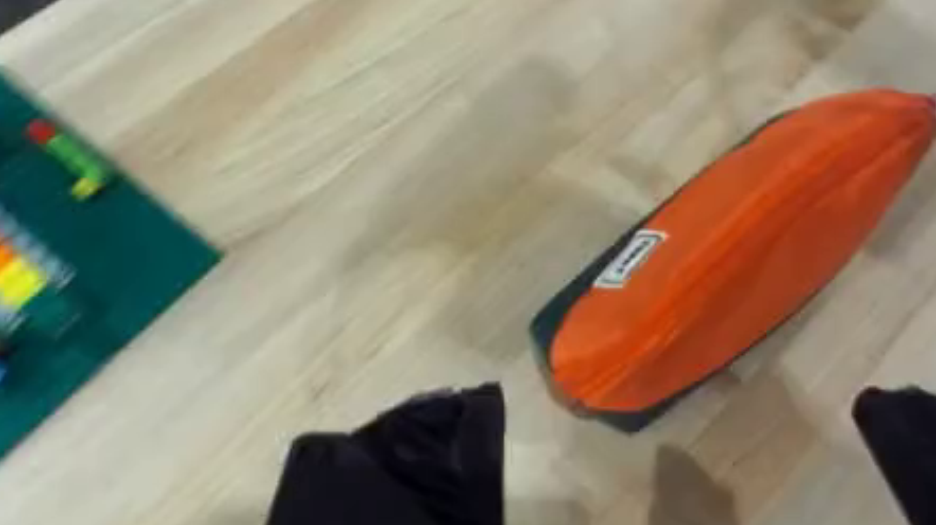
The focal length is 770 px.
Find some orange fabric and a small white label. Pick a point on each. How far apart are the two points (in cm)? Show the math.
Orange fabric: pixel (774, 214), depth ≈ 32.4 cm
Small white label: pixel (646, 240), depth ≈ 35.6 cm
Gap in the image plane ≈ 4.8 cm
Depth gap = 35.6 - 32.4 = 3.2 cm
Distance = sqrt(gap in the image plane^2 + depth gap^2) = sqrt(4.8^2 + 3.2^2) = 5.8 cm
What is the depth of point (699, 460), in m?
0.384
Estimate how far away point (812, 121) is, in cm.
36.0
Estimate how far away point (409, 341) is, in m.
0.384
